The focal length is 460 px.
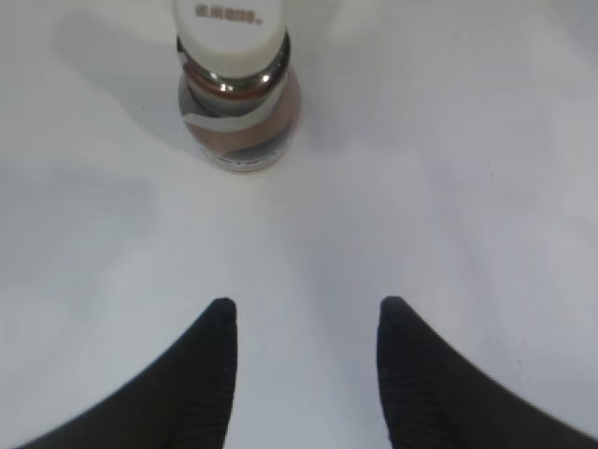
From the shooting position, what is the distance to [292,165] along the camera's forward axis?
295mm

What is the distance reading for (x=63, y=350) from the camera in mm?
275

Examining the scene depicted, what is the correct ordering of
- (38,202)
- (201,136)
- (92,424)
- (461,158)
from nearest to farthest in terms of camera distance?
(92,424), (201,136), (38,202), (461,158)

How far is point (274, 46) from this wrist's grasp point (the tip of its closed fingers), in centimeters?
8.4

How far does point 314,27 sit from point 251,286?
0.563ft

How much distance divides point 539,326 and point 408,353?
0.258 meters

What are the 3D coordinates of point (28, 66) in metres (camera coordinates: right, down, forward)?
(-0.164, -0.086, 0.281)

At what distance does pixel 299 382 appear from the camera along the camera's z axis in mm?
288

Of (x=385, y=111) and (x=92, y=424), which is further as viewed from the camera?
(x=385, y=111)

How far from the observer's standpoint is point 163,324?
28.2 centimetres

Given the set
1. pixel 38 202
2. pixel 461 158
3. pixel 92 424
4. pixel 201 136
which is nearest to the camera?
pixel 92 424

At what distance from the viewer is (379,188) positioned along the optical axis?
0.981ft

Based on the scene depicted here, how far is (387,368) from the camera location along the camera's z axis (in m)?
0.108

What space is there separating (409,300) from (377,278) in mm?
25

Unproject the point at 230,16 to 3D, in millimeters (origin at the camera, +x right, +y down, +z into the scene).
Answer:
(-20, -54, 131)

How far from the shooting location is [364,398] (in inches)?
11.48

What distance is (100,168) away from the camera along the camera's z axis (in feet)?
0.927

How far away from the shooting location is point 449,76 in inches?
12.10

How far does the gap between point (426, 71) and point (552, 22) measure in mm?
96

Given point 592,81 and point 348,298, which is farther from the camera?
point 592,81

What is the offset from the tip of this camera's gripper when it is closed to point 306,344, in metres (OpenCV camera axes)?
(0.002, 0.053, 0.169)

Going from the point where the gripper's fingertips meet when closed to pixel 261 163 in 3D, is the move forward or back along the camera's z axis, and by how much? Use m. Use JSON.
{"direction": "forward", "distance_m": 0.120}

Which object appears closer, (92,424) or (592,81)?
(92,424)

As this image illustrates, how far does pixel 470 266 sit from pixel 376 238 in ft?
0.214

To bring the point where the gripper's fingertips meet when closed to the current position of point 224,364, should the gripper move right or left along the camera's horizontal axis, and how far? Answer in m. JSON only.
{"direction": "left", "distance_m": 0.019}

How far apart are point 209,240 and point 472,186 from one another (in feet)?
0.573

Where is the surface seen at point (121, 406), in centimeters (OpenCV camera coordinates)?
(-2.8, 3.1, 7.2)
